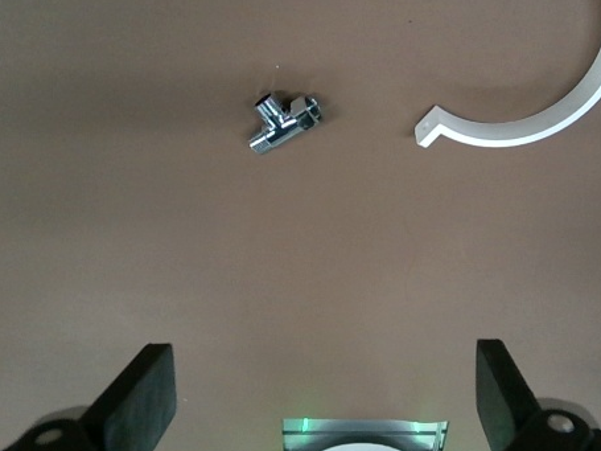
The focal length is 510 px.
Input: From the wrist cam's point of view, where is the white curved strip relative to the gripper's aim, horizontally and vertically? In m, please. No need to be exact. Positive means left and down.
Output: -0.07, -0.07
Input: Would the white curved strip remain out ahead of the end effector after it moves 0.3 meters forward? True or false?
Output: False.
